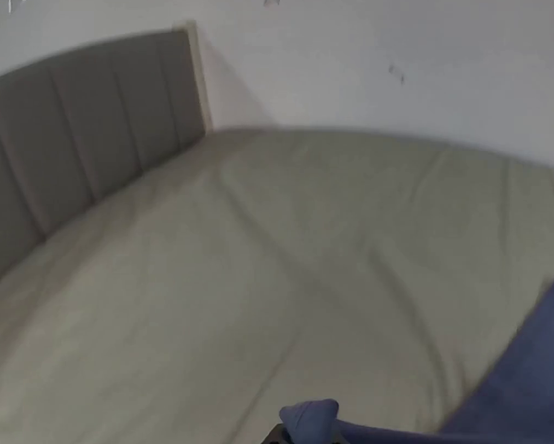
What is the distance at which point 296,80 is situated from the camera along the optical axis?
87.9 cm

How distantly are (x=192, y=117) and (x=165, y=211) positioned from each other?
52.6cm

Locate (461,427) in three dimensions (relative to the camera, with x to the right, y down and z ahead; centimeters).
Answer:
(13.1, 13.9, 15.8)

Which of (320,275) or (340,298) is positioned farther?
(320,275)

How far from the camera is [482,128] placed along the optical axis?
2.347 feet

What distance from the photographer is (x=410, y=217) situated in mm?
415

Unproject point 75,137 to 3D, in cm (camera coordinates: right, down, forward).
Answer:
(-43.3, -20.3, 58.2)

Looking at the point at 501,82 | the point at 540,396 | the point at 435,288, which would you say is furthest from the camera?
the point at 501,82

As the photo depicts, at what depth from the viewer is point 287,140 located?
0.80m

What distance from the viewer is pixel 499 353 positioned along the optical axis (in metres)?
0.21

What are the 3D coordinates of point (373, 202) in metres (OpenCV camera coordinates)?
(0.146, -0.033, 0.463)

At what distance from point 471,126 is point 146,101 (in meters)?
0.86

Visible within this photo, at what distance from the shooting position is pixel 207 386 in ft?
0.74

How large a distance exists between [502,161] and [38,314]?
0.95 metres

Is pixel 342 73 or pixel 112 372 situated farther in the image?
pixel 342 73

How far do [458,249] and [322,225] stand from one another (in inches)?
7.08

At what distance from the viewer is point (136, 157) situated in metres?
0.75

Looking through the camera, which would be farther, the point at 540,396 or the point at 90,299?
the point at 90,299

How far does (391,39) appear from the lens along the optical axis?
0.71 m

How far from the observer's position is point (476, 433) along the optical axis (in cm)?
15.1

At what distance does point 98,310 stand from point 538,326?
1.592ft

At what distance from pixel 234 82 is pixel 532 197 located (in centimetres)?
87.7

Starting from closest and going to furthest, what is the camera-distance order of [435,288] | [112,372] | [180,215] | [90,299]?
[112,372]
[435,288]
[90,299]
[180,215]
